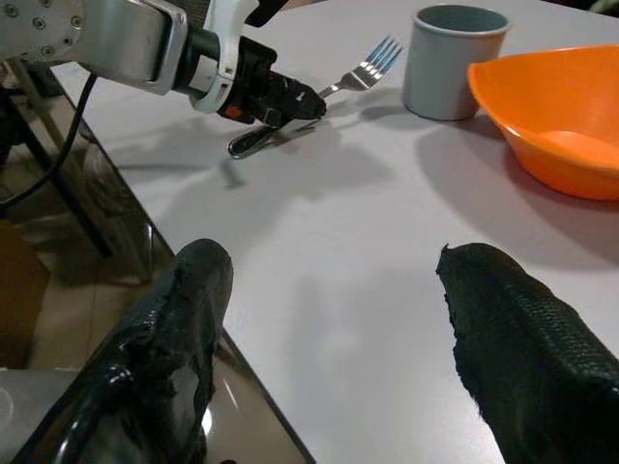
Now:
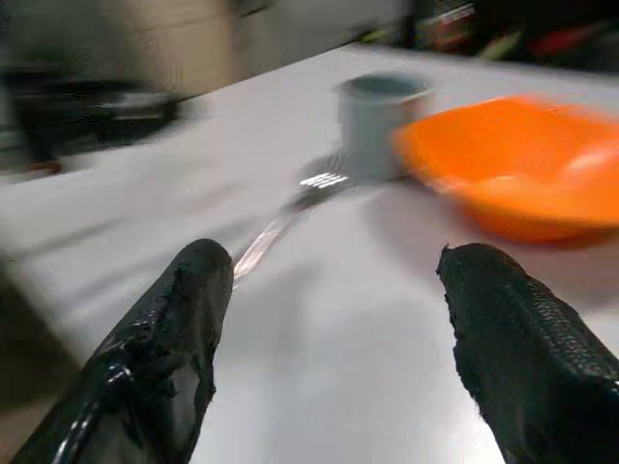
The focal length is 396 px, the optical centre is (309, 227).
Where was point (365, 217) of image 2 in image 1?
[420, 152]
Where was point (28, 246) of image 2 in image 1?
[109, 137]
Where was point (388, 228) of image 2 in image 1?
[441, 166]
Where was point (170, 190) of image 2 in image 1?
hidden
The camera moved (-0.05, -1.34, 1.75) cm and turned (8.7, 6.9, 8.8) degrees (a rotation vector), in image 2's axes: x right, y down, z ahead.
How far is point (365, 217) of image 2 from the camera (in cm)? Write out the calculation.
In image 1: (420, 152)
Lens distortion: small
With the camera's turn undone = (420, 152) rotated by (-8.7, -6.9, -8.8) degrees = (361, 202)
Parallax in y = 202 - 217 = -15 px
Pixels from centre = 202 - 227 = -25 px
Depth = (focal length * move down - pixels from centre * move ahead) / parallax = (396 * (-1.34) - (-25) * 1.75) / (-15) = (-530.64 - (-43.75)) / (-15) = -486.89 / (-15) = 32.5 cm
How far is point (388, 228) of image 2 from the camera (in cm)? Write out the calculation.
In image 1: (441, 166)
Lens distortion: small
With the camera's turn undone = (441, 166) rotated by (-8.7, -6.9, -8.8) degrees = (383, 212)
Parallax in y = 212 - 228 = -16 px
Pixels from centre = 212 - 227 = -15 px
Depth = (focal length * move down - pixels from centre * move ahead) / parallax = (396 * (-1.34) - (-15) * 1.75) / (-16) = (-530.64 - (-26.25)) / (-16) = -504.39 / (-16) = 31.5 cm
